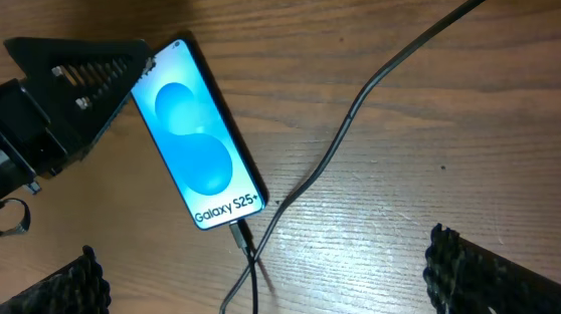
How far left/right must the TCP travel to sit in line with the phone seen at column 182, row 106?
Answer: 0.061 m to the left.
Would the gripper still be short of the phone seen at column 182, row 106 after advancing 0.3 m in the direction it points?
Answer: No.
